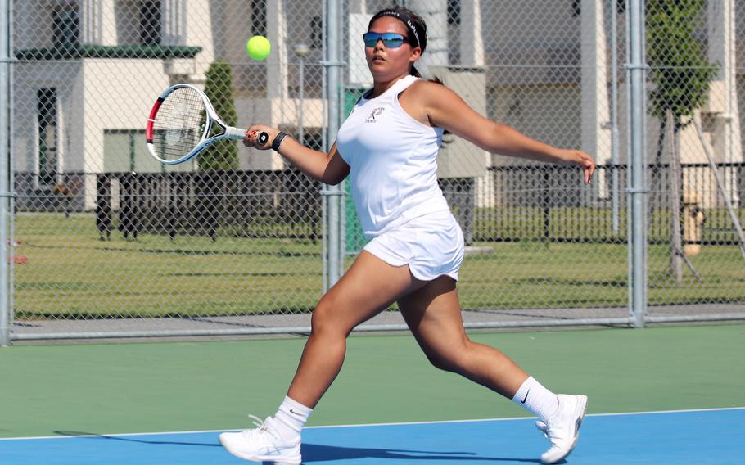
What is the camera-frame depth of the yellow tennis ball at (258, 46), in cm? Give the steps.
Opposite edges: (258, 35), (258, 61)
True size parallel to the image plane ~ 24.1 cm
Size in pixels = 61 - 35 = 26 px
Focal length ~ 1330 px
Distance from the camera = focal length * true size / size in pixels = 1330 * 24.1 / 26 = 1232.8 cm
